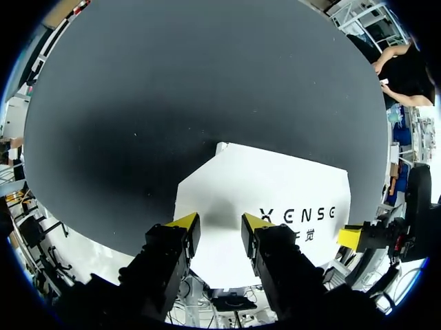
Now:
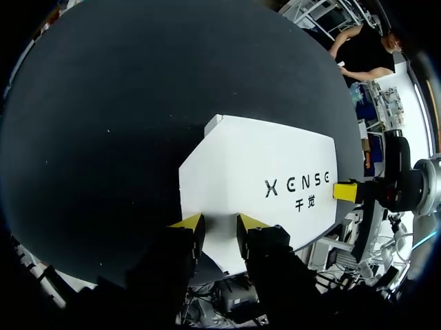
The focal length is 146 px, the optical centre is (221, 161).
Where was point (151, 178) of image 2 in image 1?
[166, 177]
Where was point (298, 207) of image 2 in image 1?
hidden
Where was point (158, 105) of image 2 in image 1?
[180, 118]
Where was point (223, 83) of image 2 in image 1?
[243, 102]
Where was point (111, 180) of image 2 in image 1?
[135, 172]
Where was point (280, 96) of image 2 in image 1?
[301, 120]
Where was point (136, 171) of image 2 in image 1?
[155, 170]
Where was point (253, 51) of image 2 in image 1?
[284, 67]
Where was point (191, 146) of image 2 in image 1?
[202, 158]
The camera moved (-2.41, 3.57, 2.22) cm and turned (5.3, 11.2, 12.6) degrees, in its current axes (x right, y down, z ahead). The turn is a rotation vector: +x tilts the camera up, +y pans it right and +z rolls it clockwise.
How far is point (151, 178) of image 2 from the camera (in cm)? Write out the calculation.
In image 1: (166, 177)
Lens distortion: too large to triangulate
Depth ≈ 12.5 cm
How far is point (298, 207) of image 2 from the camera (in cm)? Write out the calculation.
In image 1: hidden, so can't triangulate
Depth ≈ 14.0 cm
